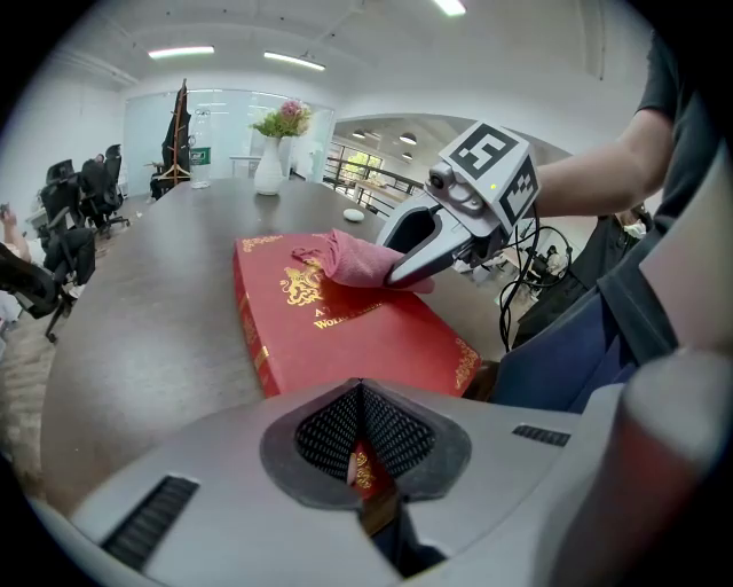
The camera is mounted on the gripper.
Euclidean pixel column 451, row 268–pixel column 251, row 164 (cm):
438
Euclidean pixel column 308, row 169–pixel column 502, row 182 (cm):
567
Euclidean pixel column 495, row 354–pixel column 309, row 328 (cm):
29
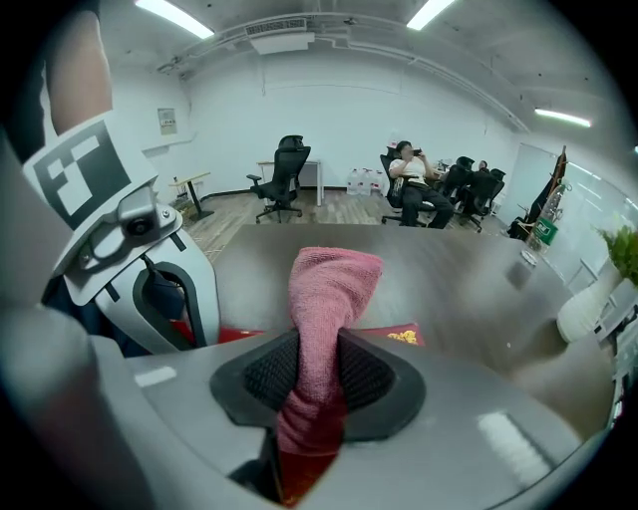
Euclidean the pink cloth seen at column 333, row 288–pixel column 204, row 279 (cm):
10
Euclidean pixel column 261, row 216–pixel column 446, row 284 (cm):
228
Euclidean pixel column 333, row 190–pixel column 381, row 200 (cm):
102
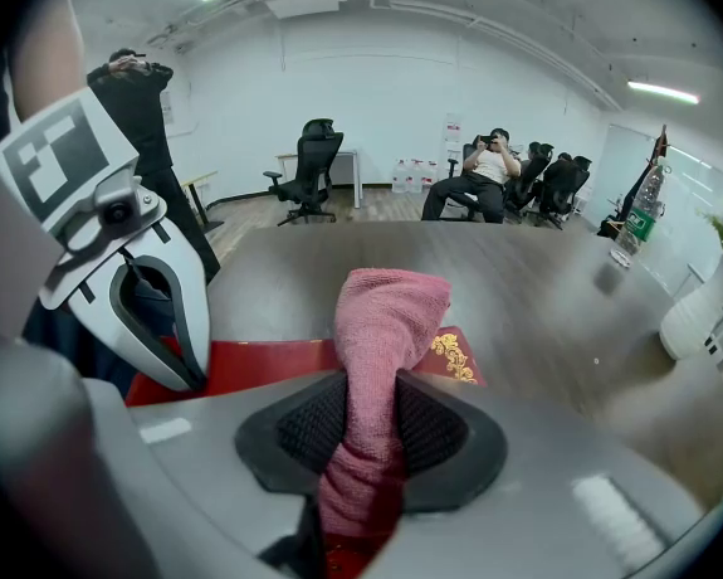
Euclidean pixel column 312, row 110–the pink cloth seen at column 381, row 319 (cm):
334
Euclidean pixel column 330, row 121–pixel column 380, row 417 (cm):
186
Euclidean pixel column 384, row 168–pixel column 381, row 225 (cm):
291
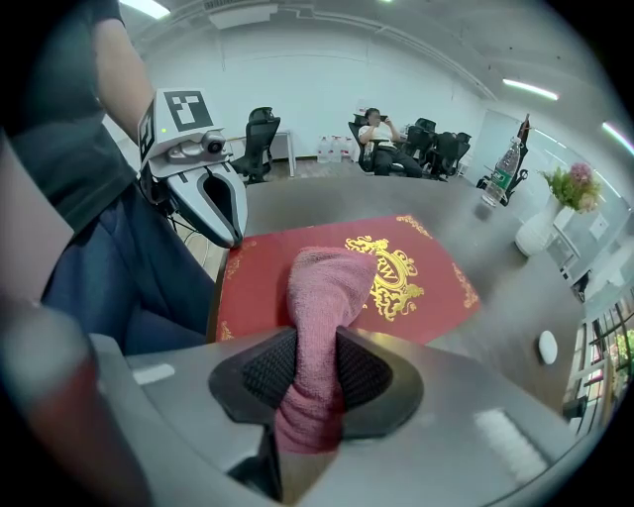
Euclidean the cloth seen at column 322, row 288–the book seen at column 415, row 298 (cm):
9
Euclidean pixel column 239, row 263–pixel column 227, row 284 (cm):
3
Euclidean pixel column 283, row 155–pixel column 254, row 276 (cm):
301
